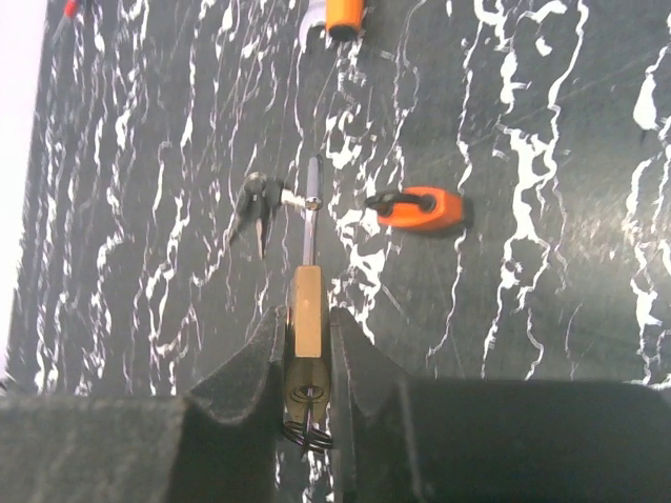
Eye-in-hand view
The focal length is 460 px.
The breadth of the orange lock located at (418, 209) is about 1.0 in.
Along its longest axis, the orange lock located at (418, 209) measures 2.0 in.
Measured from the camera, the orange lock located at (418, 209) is 9.8 in away.
